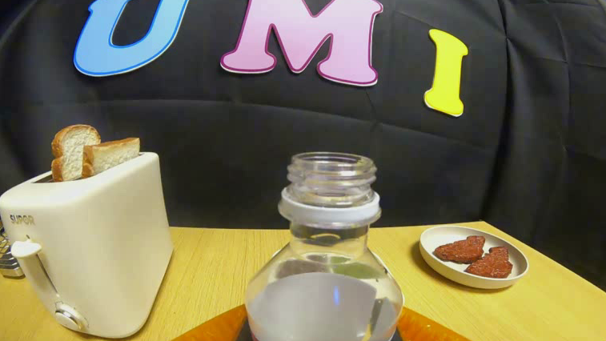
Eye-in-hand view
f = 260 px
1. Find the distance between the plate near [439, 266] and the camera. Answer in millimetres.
roughly 296mm
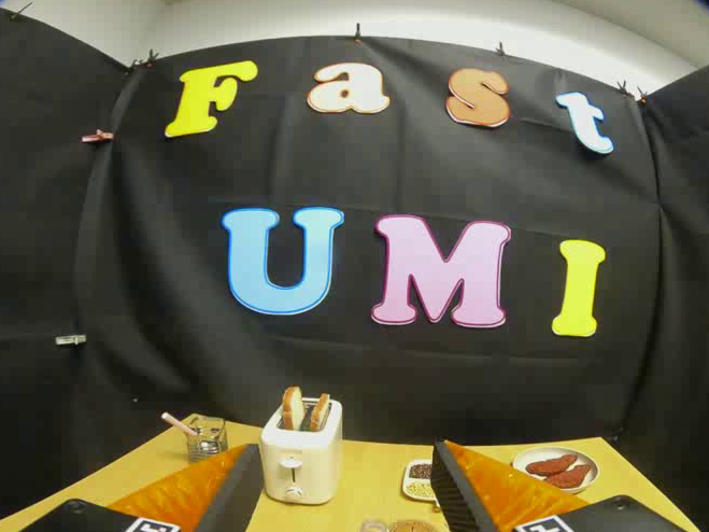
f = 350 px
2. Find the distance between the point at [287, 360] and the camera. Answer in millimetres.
roughly 859mm
